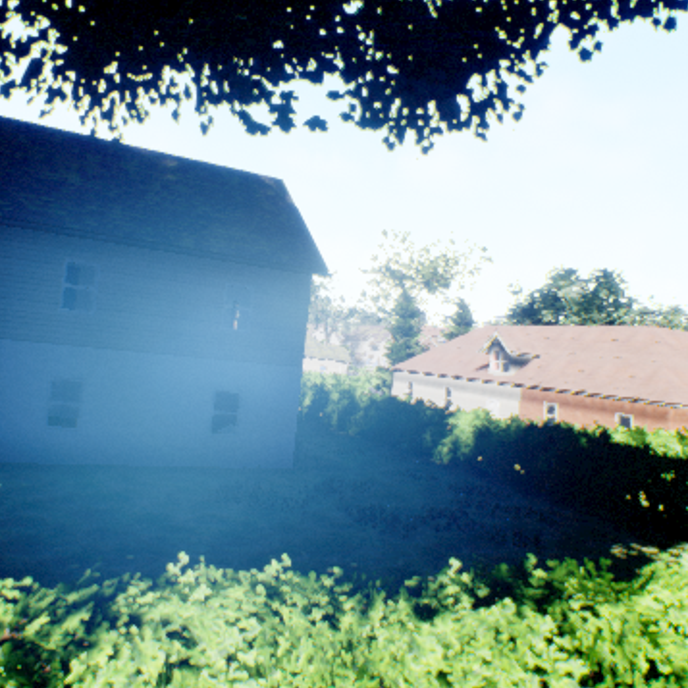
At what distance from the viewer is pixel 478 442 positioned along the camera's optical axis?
84.3 feet

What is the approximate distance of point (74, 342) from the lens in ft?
58.8

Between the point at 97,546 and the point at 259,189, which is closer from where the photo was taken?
the point at 97,546

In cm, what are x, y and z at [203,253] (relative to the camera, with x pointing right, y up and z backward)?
(-453, 294, -1925)

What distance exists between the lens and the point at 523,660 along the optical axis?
4.86m

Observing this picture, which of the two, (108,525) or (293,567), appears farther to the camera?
(108,525)

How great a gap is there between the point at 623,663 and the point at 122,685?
379 cm

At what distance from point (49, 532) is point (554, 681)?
1032cm

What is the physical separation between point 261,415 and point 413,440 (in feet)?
33.6

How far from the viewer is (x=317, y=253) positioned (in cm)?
2227

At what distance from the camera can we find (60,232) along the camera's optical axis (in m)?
17.2

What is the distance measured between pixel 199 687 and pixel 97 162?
20891 mm

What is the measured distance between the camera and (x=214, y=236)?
2038 centimetres

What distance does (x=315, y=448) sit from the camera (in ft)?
87.8

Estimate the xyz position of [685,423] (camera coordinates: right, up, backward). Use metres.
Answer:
(17.12, -3.87, -32.88)

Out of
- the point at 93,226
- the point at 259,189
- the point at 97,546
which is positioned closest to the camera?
the point at 97,546

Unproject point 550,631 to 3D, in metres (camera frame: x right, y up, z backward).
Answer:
(1.63, -2.29, -5.22)

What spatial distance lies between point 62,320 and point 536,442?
55.2ft

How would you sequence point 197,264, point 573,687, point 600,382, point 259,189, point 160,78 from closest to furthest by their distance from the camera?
point 573,687 < point 160,78 < point 197,264 < point 259,189 < point 600,382

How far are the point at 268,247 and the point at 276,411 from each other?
5671 millimetres

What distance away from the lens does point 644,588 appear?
6597mm

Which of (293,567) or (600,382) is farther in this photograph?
(600,382)

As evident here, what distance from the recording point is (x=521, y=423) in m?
23.8
